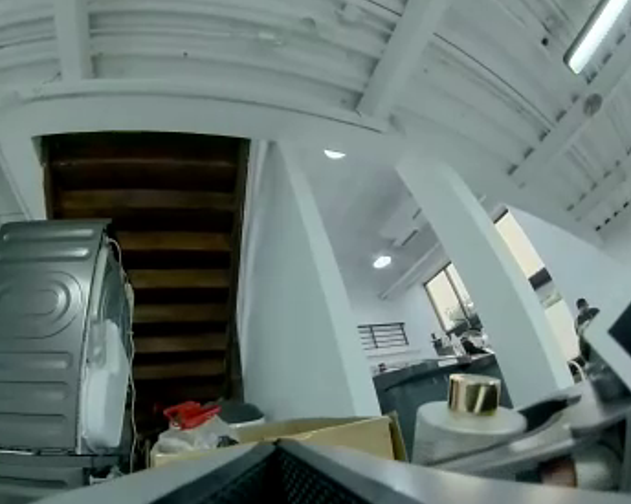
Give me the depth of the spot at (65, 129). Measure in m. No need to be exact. 1.1
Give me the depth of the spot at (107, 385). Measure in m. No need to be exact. 0.6
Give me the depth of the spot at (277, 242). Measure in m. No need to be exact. 1.5
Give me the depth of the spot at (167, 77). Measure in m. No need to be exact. 1.3
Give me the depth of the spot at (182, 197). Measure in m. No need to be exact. 1.6
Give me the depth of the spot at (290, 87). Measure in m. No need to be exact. 1.6
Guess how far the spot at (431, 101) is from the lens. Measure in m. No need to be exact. 1.8
